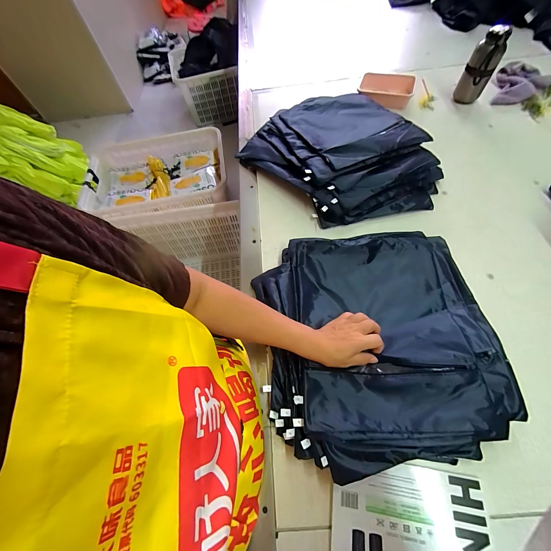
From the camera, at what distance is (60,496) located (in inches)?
5.28

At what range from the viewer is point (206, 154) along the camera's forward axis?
152.0cm

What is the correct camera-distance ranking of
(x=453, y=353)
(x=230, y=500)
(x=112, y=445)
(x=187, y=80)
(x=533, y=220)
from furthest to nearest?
(x=187, y=80) > (x=533, y=220) > (x=453, y=353) > (x=230, y=500) > (x=112, y=445)

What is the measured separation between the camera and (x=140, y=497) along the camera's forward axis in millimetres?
163

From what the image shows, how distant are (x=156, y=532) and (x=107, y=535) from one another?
0.034m

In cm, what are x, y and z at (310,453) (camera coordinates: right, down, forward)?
(5.0, 26.0, 36.2)

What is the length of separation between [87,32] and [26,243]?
104.04 inches

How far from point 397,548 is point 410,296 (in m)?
0.370

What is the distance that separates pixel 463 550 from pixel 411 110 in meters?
1.020

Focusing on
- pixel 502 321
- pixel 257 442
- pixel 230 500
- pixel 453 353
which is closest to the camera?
pixel 230 500

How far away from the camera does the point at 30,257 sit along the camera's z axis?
15.8 cm

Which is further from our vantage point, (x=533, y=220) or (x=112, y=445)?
(x=533, y=220)

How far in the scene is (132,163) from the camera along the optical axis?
1550 millimetres

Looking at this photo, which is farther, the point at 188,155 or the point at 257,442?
the point at 188,155

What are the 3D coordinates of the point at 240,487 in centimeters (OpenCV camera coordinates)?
(-4.3, 25.9, 30.4)

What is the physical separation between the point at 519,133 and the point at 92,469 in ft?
3.663

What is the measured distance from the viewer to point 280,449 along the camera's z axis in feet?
1.324

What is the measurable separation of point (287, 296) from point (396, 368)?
221mm

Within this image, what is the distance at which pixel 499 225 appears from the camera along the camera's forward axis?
0.569m

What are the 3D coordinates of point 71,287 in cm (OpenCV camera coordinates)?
(-14.3, 0.8, 17.4)

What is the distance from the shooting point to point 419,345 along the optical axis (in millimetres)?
427

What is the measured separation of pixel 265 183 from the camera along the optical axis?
69.5 cm
